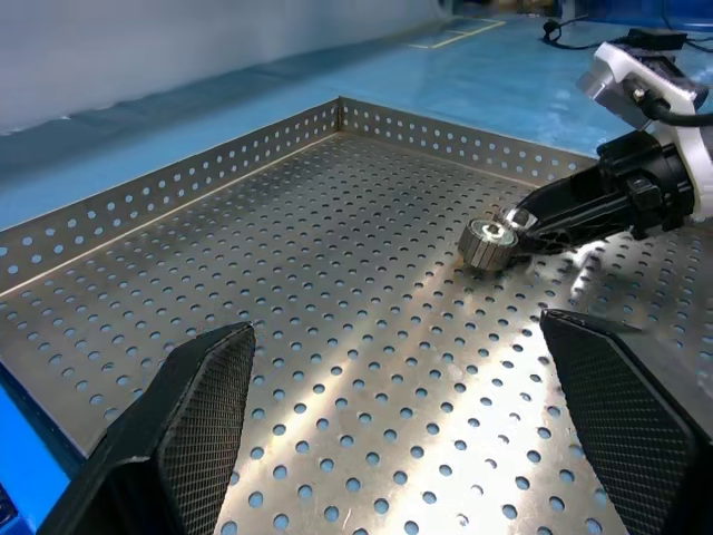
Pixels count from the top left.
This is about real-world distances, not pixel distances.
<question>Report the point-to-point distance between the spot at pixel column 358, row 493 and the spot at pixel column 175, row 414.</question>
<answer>152 millimeters</answer>
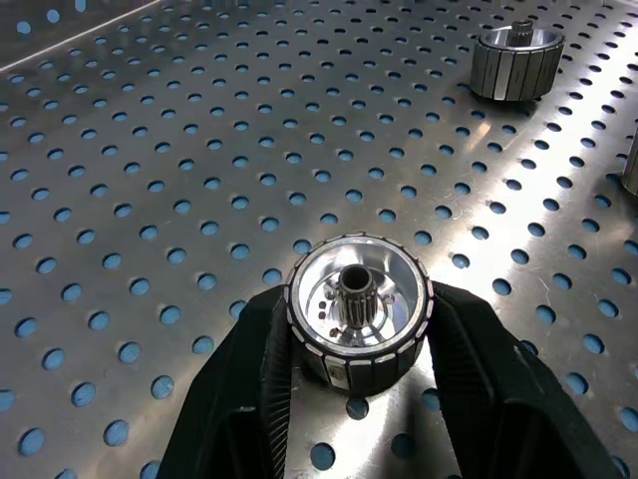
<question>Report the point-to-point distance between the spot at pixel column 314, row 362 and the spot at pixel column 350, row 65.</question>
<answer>182 millimeters</answer>
